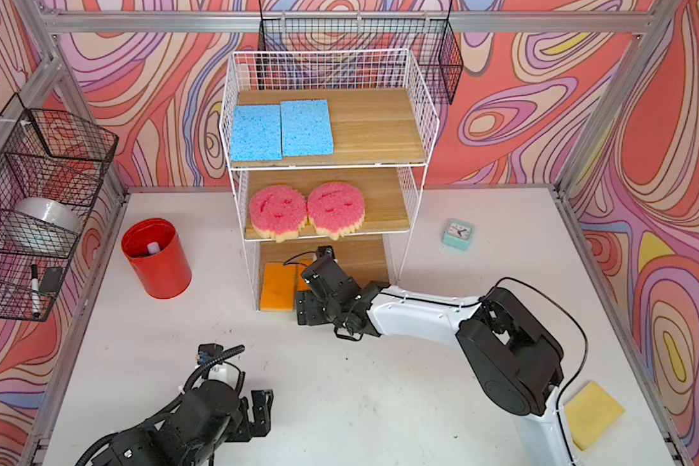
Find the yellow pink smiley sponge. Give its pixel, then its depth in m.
(337, 209), 0.804 m
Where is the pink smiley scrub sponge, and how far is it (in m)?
(278, 211), 0.807 m
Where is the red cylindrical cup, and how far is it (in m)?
(153, 246), 1.005 m
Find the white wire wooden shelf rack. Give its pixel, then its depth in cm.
(323, 148), 69.6 cm
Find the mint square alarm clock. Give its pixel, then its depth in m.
(459, 234), 1.113 m
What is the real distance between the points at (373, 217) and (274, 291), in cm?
29.2
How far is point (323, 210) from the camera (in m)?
0.803
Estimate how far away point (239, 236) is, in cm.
80.3
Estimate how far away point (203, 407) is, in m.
0.560
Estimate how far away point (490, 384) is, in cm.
55.7
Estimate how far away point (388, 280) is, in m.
1.045
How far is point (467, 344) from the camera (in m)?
0.543
